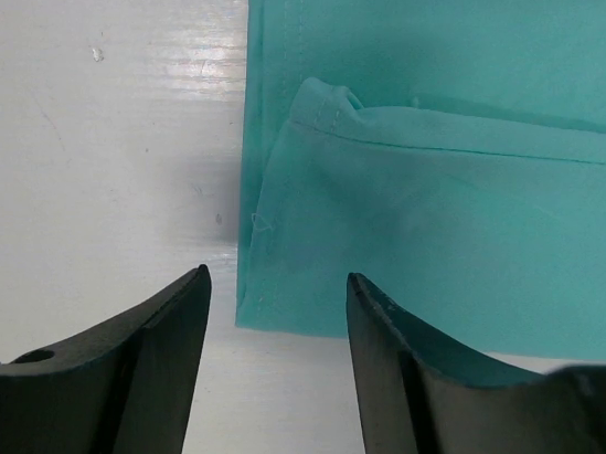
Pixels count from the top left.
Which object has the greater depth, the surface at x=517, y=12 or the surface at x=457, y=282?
the surface at x=457, y=282
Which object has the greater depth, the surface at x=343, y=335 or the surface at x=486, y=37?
the surface at x=343, y=335
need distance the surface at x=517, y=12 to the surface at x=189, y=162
14.2 centimetres
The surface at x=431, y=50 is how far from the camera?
16.9 centimetres
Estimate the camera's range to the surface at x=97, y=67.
17.0 centimetres
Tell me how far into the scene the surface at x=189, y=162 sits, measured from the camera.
18.3 centimetres
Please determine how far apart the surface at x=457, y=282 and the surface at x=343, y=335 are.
5.8 centimetres
